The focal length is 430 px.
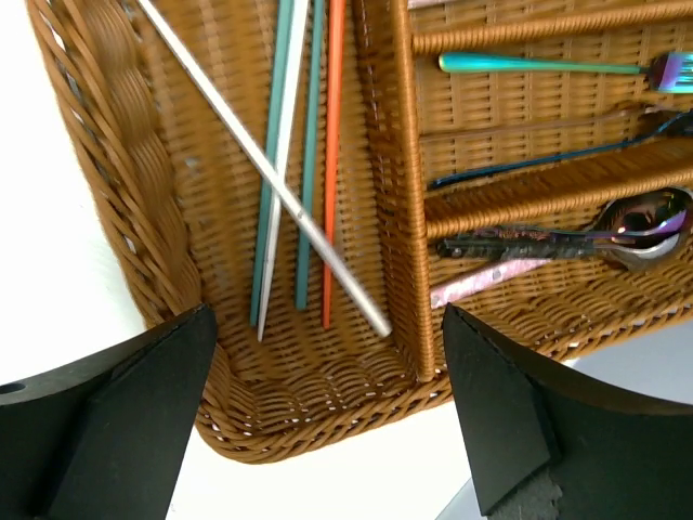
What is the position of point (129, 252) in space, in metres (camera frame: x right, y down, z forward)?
(-0.088, -0.005, 0.170)

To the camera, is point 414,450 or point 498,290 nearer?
point 498,290

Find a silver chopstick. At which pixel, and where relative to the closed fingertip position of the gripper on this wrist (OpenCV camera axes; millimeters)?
[272, 179], offset (-33, -63, 76)

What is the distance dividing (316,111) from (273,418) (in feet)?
0.55

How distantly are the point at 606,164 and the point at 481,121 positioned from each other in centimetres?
8.7

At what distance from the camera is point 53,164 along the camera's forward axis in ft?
0.67

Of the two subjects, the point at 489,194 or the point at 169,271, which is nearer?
the point at 169,271

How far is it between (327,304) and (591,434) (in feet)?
0.68

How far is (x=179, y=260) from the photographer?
0.20 m

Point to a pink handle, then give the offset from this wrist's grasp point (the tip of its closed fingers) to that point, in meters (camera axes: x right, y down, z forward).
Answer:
[487,280], offset (0.100, -0.008, 0.131)

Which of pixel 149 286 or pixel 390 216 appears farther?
pixel 390 216

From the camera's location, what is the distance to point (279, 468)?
30.7cm

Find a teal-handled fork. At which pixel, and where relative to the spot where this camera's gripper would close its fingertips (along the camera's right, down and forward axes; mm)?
(541, 65), offset (121, -135, 98)

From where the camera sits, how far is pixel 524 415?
0.08 meters

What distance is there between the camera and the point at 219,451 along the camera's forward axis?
0.700 ft

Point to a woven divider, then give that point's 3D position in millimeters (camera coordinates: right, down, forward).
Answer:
(400, 163), at (25, -49, 201)

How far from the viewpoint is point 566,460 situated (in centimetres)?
6.7

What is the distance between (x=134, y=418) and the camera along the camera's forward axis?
9.3cm

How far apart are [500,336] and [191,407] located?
0.09m

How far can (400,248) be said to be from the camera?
227 mm

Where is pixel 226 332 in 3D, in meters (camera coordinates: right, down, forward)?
(-0.070, 0.038, 0.249)
